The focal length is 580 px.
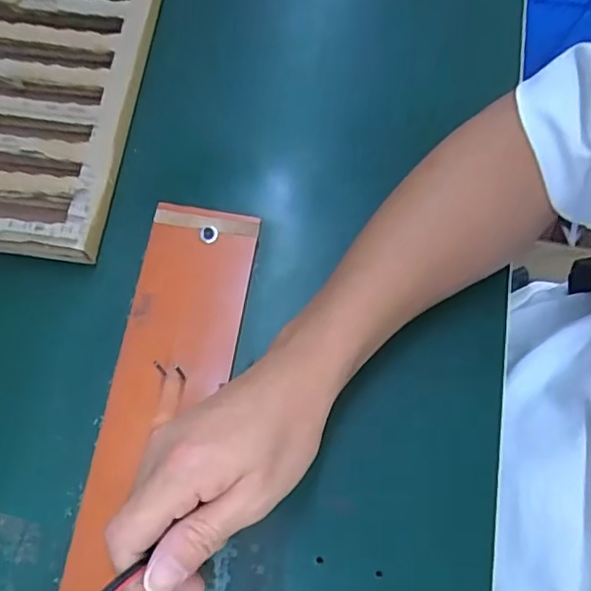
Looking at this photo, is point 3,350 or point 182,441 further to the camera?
point 3,350

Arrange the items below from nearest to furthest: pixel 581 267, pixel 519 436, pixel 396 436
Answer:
1. pixel 396 436
2. pixel 519 436
3. pixel 581 267

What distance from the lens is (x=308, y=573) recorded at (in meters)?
0.332

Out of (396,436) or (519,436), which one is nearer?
(396,436)

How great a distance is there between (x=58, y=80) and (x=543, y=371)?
1.311 feet

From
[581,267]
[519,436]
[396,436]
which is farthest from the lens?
[581,267]

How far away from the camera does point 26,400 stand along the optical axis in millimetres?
358

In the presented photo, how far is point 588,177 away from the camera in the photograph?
0.346 m

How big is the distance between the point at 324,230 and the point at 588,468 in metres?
0.221

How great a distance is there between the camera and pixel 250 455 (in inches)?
10.62

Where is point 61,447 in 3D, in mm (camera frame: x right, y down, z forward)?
(-147, 95, 348)

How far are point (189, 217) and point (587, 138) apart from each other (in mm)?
238

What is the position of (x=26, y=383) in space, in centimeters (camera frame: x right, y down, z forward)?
(-17.5, 5.8, 36.2)

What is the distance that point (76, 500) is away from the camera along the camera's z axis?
33.7 cm

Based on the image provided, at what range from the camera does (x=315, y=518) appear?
0.343 m

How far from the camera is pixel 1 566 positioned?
1.051 ft

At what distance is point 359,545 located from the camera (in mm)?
340

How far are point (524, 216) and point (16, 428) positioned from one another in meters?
0.335

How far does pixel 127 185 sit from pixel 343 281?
0.181m

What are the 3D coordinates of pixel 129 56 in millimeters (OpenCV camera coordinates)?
(-126, -178, 442)

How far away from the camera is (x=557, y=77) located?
35.8 centimetres

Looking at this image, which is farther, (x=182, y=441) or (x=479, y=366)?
(x=479, y=366)

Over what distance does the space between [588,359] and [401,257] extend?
0.155m
